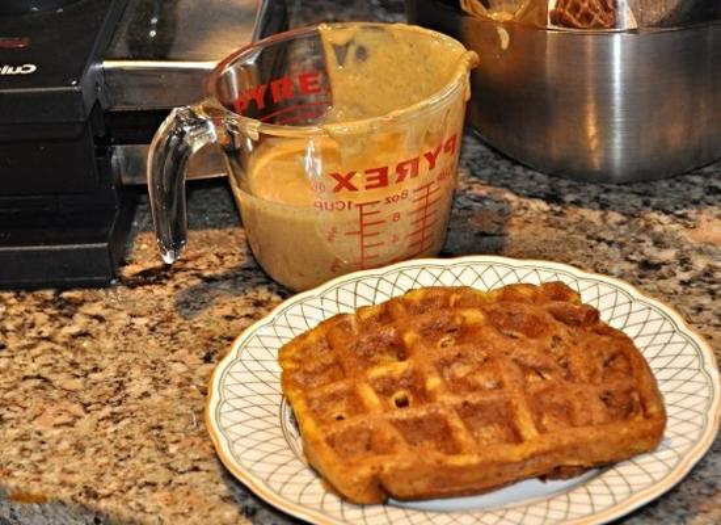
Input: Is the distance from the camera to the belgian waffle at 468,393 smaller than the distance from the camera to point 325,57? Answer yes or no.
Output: yes
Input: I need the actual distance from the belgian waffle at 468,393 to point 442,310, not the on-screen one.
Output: about 4.7 centimeters
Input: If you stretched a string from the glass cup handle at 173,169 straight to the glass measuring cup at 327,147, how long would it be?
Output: about 5.7 centimeters
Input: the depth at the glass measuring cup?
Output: about 64.1 centimeters
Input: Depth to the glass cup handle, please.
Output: about 65.8 centimeters
